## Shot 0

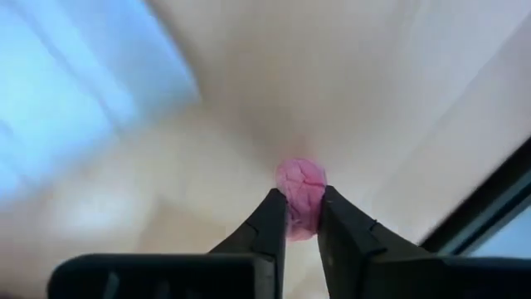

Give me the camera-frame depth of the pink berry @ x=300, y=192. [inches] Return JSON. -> {"value_in": 3.7}
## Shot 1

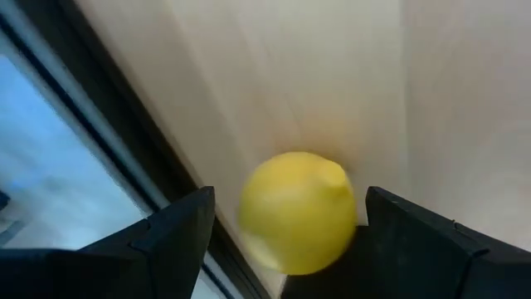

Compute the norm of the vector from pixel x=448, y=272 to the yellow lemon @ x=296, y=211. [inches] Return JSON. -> {"value_in": 1.8}
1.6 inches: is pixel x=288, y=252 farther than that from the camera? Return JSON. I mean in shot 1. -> {"value": true}
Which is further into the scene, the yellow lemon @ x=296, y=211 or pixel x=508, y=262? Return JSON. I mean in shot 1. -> {"value": "yellow lemon @ x=296, y=211"}
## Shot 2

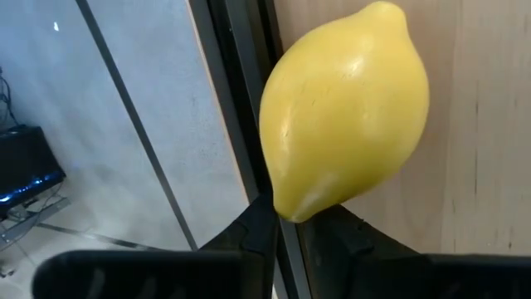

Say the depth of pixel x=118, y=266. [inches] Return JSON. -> {"value_in": 1.4}
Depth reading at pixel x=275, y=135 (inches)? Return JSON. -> {"value_in": 3.0}
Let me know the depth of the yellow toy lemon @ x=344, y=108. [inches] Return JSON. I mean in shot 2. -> {"value_in": 2.7}
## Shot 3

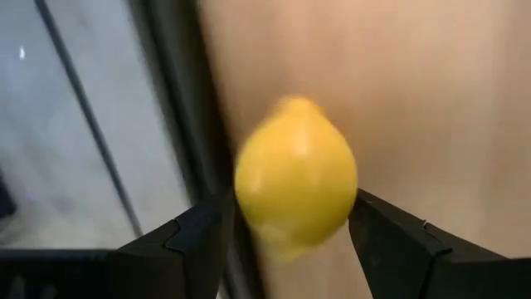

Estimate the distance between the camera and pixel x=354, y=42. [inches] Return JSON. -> {"value_in": 3.0}
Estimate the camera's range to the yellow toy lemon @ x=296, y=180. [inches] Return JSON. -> {"value_in": 3.1}
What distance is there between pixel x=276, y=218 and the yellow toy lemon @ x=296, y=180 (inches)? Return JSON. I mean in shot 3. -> {"value_in": 0.6}
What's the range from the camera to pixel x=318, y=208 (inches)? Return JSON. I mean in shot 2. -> {"value_in": 3.2}
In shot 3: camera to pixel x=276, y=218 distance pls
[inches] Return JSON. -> {"value_in": 3.3}
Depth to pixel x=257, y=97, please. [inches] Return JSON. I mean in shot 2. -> {"value_in": 4.0}
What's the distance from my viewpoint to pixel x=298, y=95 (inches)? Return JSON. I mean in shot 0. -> {"value_in": 3.9}
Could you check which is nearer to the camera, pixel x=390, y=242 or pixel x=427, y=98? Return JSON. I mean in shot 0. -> {"value": "pixel x=390, y=242"}
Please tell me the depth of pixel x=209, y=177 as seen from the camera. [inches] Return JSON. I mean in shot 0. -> {"value_in": 4.5}
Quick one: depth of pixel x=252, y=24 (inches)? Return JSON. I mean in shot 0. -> {"value_in": 3.5}
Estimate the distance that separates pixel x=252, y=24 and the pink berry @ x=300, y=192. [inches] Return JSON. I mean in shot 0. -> {"value_in": 2.3}
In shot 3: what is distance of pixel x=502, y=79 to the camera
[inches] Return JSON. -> {"value_in": 2.7}
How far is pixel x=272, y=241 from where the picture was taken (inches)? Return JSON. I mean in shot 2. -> {"value_in": 2.7}
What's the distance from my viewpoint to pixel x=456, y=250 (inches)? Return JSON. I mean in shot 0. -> {"value_in": 5.4}
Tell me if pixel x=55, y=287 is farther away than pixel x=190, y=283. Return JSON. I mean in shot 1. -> {"value": false}
